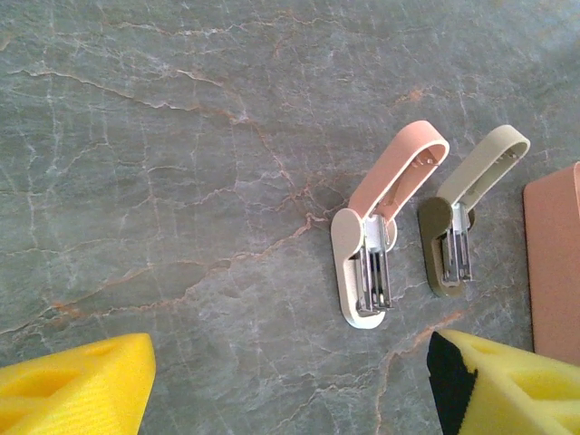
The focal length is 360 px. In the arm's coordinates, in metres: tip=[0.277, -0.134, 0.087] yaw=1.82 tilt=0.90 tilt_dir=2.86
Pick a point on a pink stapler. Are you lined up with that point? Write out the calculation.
Pink stapler: pixel (372, 263)
Spot straight below the gripper: (199, 340)
Offset right in the image ≈ 0.088 m
Offset up in the image ≈ 0.037 m
Image right, in the arm's axes = (cos(yaw), sin(yaw)) = (cos(1.82), sin(1.82)) = (-0.247, 0.969)
Image up, in the arm's axes = (-sin(yaw), cos(yaw)) = (-0.969, -0.247)
Move = offset right * image right + offset up * image up = 0.088 * (-0.247, 0.969) + 0.037 * (-0.969, -0.247) = (-0.058, 0.076) m
New position = tip + move = (0.277, -0.134) + (-0.058, 0.076) = (0.219, -0.058) m
Distance to move = sqrt((-0.058)^2 + 0.076^2) = 0.096 m
Lined up (within 0.02 m)? 0.096 >= 0.02, so no
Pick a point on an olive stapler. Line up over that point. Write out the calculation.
Olive stapler: pixel (458, 231)
Spot straight below the gripper: (199, 340)
Offset right in the image ≈ 0.161 m
Offset up in the image ≈ 0.063 m
Image right, in the arm's axes = (cos(yaw), sin(yaw)) = (cos(1.82), sin(1.82)) = (-0.247, 0.969)
Image up, in the arm's axes = (-sin(yaw), cos(yaw)) = (-0.969, -0.247)
Move = offset right * image right + offset up * image up = 0.161 * (-0.247, 0.969) + 0.063 * (-0.969, -0.247) = (-0.101, 0.140) m
New position = tip + move = (0.277, -0.134) + (-0.101, 0.140) = (0.176, 0.006) m
Distance to move = sqrt((-0.101)^2 + 0.140^2) = 0.173 m
Lined up already (within 0.02 m)? 0.173 >= 0.02, so no
